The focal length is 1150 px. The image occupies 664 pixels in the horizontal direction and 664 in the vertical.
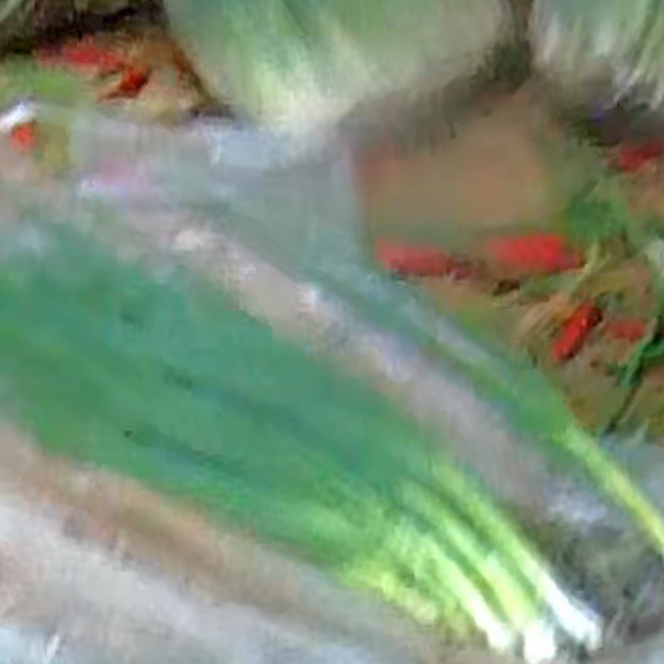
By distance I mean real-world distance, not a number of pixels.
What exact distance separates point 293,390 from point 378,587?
205mm

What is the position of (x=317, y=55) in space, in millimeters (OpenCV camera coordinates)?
(-13, -257, 1066)

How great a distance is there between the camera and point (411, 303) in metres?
0.986

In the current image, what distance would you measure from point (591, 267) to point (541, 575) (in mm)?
425

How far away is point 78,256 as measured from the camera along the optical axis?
1012 millimetres

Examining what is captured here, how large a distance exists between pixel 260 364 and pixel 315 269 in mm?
153

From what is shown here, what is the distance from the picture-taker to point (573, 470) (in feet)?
2.684

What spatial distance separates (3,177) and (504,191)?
21.23 inches

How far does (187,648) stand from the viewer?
2.115 feet

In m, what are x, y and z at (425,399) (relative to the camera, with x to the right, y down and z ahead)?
(0.070, 0.051, 0.874)

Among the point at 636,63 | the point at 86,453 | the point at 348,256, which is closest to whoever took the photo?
the point at 86,453

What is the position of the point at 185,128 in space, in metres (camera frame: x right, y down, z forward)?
(-0.141, -0.195, 1.098)

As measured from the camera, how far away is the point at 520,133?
1.235 metres

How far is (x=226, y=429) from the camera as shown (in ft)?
2.614

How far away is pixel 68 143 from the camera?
1067 millimetres

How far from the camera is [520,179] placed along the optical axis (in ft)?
4.165

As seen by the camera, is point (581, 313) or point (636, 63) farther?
point (636, 63)

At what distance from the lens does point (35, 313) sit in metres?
0.937

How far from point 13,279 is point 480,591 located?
0.522m

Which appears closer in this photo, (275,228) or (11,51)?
(275,228)

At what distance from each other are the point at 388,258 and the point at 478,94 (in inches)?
10.01

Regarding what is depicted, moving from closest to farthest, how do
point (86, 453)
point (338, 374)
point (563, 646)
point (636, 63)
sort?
point (563, 646)
point (86, 453)
point (338, 374)
point (636, 63)

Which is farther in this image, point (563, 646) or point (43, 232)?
point (43, 232)
